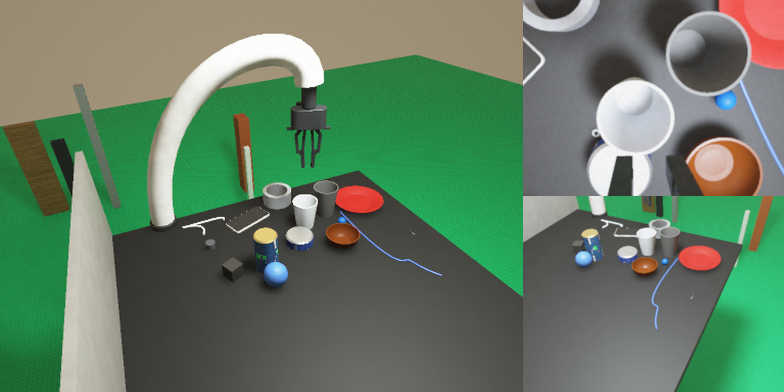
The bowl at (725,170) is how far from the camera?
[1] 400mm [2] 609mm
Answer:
[1] 400mm
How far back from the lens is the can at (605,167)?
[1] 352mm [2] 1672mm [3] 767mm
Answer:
[1] 352mm
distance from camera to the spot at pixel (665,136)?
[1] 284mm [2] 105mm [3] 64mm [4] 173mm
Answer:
[1] 284mm
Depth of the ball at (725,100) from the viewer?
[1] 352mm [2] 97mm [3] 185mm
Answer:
[1] 352mm
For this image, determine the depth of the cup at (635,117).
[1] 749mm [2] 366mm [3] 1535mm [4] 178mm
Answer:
[2] 366mm
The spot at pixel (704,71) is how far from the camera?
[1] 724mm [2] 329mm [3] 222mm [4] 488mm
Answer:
[2] 329mm
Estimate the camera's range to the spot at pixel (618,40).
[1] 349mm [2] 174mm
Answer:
[1] 349mm
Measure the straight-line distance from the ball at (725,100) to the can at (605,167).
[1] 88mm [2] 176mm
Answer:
[2] 176mm
